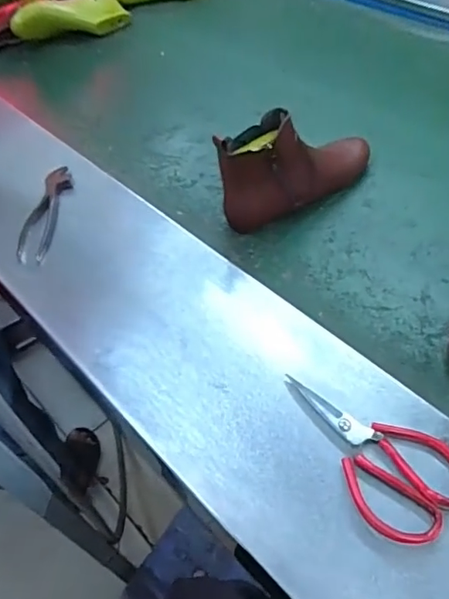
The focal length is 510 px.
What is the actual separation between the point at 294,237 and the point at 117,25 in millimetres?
795

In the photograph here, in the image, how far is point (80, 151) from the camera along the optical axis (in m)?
0.904

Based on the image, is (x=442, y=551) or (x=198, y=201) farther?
(x=198, y=201)

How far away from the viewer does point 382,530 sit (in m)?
0.439

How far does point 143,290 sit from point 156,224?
117mm

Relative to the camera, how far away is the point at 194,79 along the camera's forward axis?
1100 mm

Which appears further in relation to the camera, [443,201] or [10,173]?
[10,173]

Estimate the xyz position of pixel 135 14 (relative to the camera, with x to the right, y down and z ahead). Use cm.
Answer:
(-20.6, -66.5, 125.9)

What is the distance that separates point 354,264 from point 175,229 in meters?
0.249

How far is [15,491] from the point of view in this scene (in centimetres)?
58.0

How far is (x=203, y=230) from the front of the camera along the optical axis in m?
0.751

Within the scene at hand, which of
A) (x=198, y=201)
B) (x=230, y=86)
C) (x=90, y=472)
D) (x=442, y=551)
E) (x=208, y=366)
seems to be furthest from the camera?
(x=90, y=472)

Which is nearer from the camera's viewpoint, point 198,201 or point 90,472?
point 198,201

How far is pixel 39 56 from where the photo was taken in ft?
3.881

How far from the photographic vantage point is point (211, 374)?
0.575m

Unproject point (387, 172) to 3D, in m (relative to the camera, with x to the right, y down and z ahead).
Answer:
(0.257, -0.198, 0.810)

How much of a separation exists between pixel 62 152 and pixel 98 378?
1.550 feet

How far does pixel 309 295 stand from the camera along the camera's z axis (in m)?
0.663

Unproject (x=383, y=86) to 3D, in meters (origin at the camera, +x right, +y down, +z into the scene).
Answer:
(0.305, -0.405, 0.996)

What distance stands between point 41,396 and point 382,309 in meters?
1.196

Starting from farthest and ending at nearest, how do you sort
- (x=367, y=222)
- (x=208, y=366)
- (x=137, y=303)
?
(x=367, y=222)
(x=137, y=303)
(x=208, y=366)

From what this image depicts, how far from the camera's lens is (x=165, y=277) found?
0.672 metres

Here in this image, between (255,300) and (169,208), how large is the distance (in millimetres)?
251
